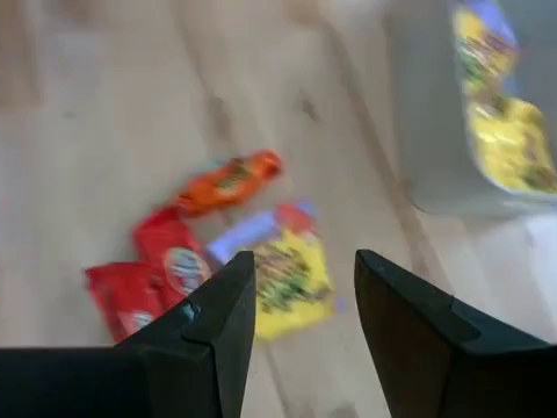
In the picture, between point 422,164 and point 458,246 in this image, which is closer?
point 422,164

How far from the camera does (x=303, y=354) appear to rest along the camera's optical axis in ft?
0.777

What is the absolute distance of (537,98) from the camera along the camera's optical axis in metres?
0.314

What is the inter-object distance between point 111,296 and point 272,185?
0.120 m

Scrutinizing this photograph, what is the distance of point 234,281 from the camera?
0.085 meters

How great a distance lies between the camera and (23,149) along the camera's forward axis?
22.4 centimetres

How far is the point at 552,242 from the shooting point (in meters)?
0.307

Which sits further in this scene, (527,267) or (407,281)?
(527,267)

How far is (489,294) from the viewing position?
281 mm

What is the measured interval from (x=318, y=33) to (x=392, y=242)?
17.3 centimetres

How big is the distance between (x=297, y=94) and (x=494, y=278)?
203 mm

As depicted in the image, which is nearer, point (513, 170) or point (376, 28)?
point (513, 170)

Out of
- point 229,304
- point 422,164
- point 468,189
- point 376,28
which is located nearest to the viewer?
point 229,304

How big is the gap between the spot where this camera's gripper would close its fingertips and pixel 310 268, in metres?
0.133

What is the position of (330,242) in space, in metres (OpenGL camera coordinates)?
(0.035, -0.023, -0.259)

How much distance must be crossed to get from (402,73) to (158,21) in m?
0.184

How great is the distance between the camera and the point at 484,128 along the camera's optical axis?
286mm

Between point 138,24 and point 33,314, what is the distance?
0.197 m

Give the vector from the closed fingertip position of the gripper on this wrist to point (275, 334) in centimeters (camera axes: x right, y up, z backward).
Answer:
(-1.2, -5.8, -12.1)

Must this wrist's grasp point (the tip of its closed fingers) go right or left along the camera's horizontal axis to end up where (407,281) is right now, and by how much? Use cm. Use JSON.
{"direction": "right", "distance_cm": 1.9}

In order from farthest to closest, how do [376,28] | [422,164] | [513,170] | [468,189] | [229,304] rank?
[376,28]
[513,170]
[422,164]
[468,189]
[229,304]

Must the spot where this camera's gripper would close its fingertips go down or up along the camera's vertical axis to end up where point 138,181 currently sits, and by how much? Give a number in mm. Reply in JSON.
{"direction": "up", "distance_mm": 35}

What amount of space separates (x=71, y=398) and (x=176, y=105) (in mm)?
240

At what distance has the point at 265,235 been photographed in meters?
0.236

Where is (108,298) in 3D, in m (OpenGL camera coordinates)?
(-0.090, -0.048, -0.200)

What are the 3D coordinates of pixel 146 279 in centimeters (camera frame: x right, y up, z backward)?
(-7.3, -3.9, -20.8)

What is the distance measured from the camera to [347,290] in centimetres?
25.4
